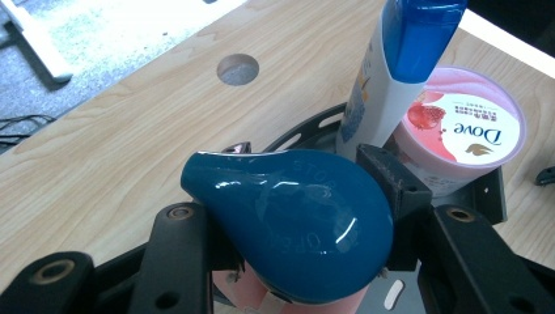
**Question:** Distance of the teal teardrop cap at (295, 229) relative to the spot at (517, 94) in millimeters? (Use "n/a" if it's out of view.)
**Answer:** 371

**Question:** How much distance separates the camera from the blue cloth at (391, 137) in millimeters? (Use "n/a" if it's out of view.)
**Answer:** n/a

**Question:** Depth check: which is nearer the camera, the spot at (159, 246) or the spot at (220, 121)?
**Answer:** spot at (159, 246)

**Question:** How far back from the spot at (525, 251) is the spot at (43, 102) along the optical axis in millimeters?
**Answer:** 828

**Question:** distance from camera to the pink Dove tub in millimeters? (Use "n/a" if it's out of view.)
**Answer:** 211

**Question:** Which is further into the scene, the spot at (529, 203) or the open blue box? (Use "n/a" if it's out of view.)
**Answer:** n/a

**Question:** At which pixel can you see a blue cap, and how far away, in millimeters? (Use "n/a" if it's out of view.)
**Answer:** (393, 72), 154 mm

